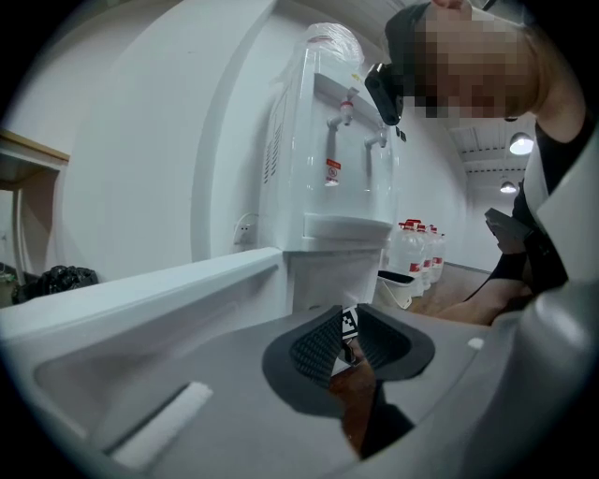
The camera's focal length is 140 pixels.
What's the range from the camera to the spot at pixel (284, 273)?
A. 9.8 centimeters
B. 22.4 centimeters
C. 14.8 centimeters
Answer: B.
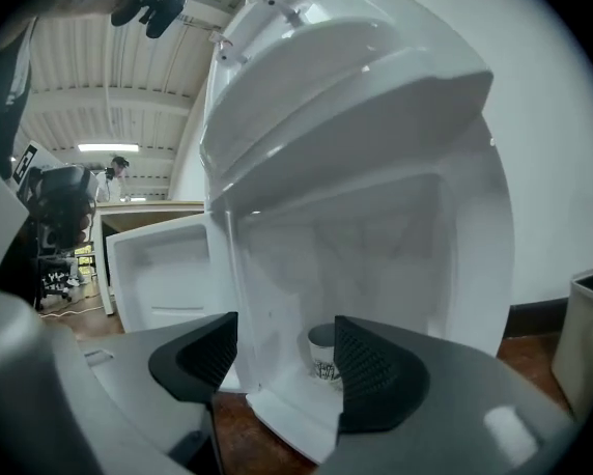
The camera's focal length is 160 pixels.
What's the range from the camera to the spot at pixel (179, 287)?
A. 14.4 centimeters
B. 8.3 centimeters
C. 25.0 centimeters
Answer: C.
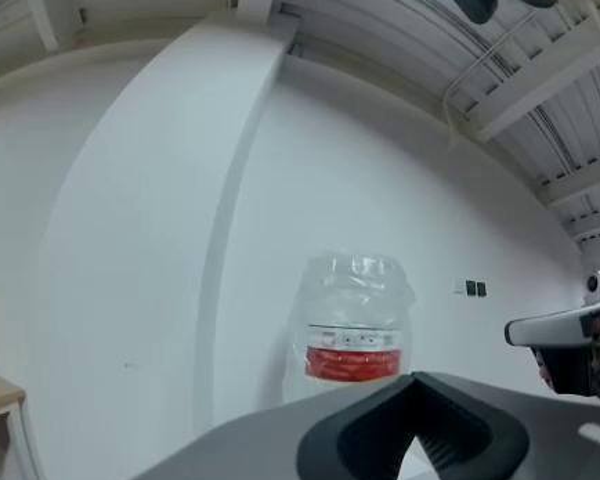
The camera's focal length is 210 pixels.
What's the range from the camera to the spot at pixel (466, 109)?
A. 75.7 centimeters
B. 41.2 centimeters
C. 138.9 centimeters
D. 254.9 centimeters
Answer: C.
